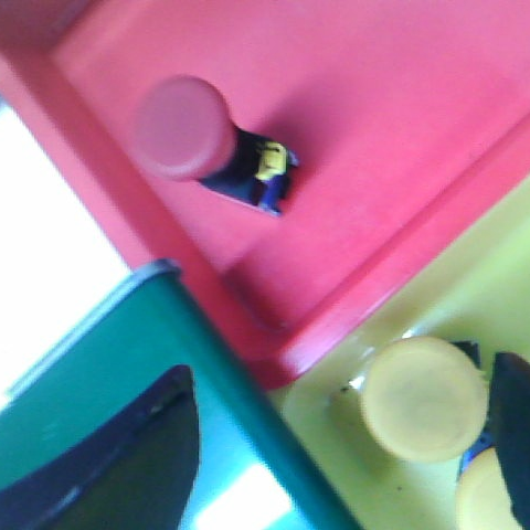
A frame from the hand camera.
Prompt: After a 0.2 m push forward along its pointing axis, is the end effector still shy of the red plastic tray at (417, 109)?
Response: no

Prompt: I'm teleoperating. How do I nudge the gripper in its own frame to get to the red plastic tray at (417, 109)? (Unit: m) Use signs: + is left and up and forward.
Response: (-0.034, 0.044, 0.165)

